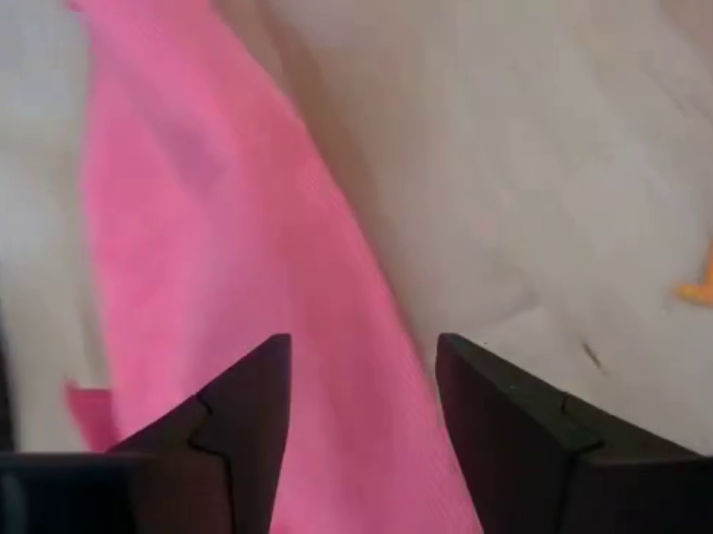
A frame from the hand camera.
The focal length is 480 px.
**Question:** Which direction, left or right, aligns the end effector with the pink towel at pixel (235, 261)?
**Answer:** left

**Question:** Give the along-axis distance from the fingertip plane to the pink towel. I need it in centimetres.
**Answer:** 7.6 cm

